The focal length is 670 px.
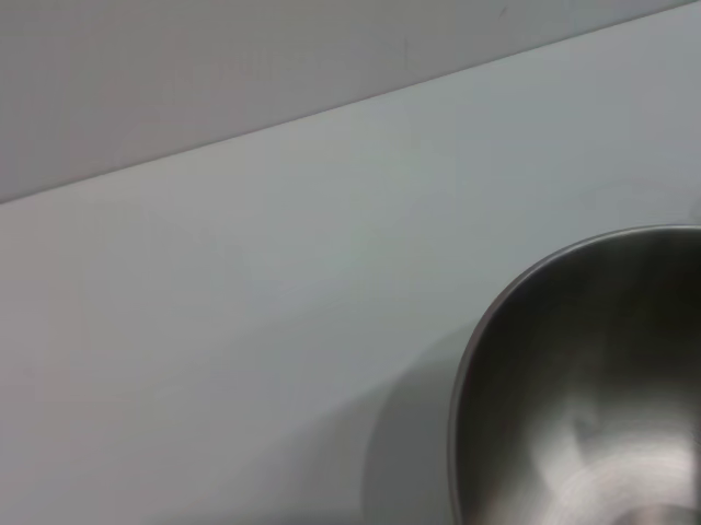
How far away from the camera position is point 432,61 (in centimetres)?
48.4

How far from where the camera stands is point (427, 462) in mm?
285

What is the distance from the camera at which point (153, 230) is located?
374 millimetres

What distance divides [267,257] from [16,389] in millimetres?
136

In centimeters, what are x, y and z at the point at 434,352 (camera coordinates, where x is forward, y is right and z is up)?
(32.4, 4.4, -4.3)

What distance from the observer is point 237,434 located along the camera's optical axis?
0.289 metres

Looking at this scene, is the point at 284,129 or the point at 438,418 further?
the point at 284,129

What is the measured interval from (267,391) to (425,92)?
0.276 m

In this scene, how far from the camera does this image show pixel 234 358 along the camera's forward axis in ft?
1.040

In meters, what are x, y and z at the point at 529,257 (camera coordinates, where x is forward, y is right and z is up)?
(0.374, 0.104, 0.004)

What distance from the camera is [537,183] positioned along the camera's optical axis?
42.1 cm

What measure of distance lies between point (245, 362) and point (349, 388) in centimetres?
5.1

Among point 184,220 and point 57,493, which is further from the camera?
point 184,220

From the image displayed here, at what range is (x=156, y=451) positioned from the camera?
0.282m

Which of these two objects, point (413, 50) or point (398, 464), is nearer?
point (398, 464)

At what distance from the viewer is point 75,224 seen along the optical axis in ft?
1.230

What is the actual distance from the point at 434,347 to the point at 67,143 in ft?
0.758

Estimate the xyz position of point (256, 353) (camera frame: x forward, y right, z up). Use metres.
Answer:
(0.319, -0.041, -0.042)

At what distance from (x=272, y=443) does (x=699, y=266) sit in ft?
0.606

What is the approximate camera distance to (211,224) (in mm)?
380

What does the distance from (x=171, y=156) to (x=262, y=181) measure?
61 mm
